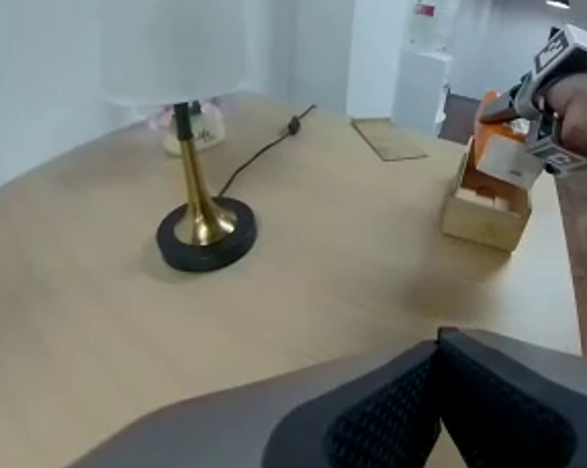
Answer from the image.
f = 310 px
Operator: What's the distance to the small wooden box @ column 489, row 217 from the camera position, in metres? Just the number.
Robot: 0.350
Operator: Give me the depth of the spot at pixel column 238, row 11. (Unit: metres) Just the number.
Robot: 0.260
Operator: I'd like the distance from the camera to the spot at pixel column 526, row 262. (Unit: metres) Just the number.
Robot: 0.340
